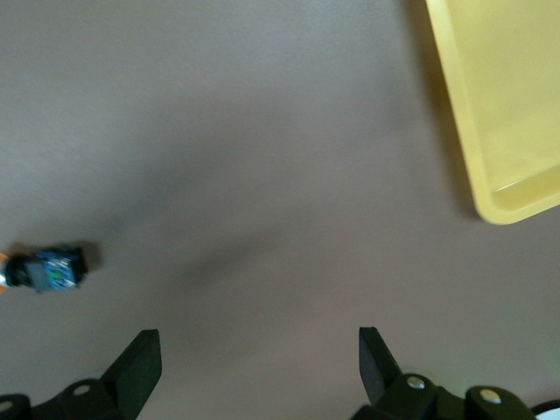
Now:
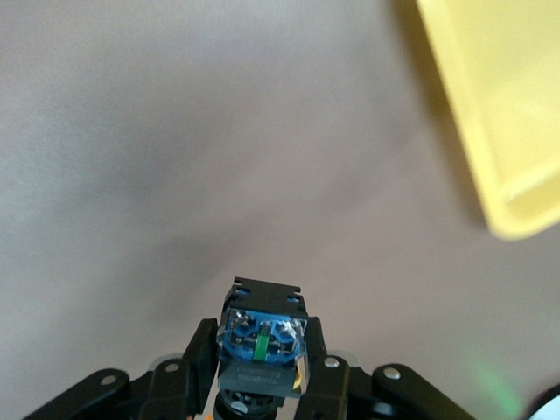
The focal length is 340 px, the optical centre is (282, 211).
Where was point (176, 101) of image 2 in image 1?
[221, 62]
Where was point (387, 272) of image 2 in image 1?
[382, 251]
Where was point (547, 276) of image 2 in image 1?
[530, 278]
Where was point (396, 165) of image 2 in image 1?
[398, 146]
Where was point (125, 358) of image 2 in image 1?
[131, 305]
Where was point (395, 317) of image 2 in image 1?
[386, 300]
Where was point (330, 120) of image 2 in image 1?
[345, 97]
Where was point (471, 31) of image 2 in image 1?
[467, 37]
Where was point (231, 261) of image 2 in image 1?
[244, 217]
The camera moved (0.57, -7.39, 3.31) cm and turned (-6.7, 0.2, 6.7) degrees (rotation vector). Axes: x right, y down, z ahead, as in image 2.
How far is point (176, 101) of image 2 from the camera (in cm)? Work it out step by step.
In image 1: (221, 62)
Lens distortion: small
Without the rotation = (221, 62) rotated by (6.7, -0.2, -6.7) degrees = (196, 21)
Disparity in y = 21 - 101 = -80 px
Pixels from centre = 21 - 211 = -190 px
Depth = (focal length × move down - pixels from centre × move ahead) / disparity = (340 × (-7.39) - (-190) × 3.31) / (-80) = (-2512.6 - (-628.9)) / (-80) = -1883.7 / (-80) = 23.5 cm
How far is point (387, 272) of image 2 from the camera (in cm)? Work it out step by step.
In image 1: (382, 251)
Lens distortion: small
Without the rotation = (382, 251) rotated by (6.7, -0.2, -6.7) degrees = (382, 199)
Disparity in y = 199 - 272 = -73 px
Pixels from centre = 199 - 211 = -12 px
Depth = (focal length × move down - pixels from centre × move ahead) / disparity = (340 × (-7.39) - (-12) × 3.31) / (-73) = (-2512.6 - (-39.72)) / (-73) = -2472.88 / (-73) = 33.9 cm
